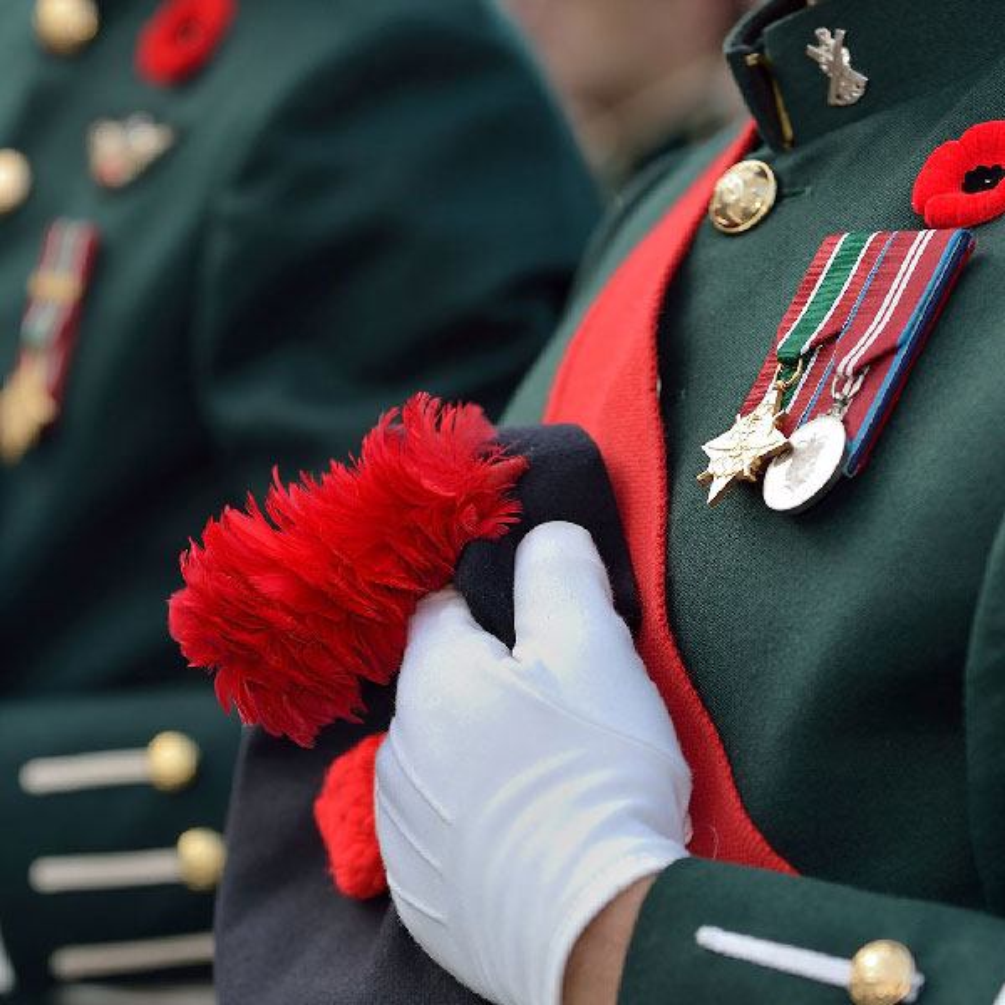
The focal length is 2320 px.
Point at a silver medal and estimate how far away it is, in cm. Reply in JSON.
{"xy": [806, 466], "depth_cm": 72.1}
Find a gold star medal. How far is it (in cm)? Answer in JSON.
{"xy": [746, 446], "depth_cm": 74.4}
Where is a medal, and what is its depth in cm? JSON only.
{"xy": [865, 367], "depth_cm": 72.2}
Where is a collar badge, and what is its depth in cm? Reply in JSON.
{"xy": [838, 67], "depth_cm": 80.1}
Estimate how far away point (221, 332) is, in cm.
113.0
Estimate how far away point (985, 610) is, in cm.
66.0
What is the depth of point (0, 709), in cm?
118.0
